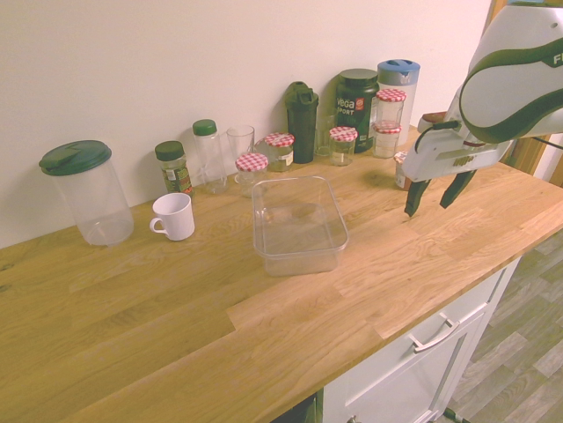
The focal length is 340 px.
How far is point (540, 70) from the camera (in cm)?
34.0
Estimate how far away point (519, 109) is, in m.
0.361
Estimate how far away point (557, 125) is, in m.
0.396
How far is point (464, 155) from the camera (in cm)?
56.6
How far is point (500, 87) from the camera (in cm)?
36.9
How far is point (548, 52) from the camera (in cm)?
33.3
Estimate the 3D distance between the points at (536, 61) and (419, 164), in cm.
21.3
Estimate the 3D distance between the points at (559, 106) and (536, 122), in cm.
3.1
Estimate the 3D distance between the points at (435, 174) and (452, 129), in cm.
7.6
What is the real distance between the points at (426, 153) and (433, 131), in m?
0.034
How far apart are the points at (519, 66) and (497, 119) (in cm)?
5.4
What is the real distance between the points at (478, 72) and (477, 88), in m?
0.019
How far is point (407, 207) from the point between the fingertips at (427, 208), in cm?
5.0
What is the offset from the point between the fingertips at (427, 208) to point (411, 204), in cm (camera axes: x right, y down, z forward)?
-4.5, -0.8, -3.3
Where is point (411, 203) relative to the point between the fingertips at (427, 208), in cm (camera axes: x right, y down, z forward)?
-4.5, -0.9, -3.3
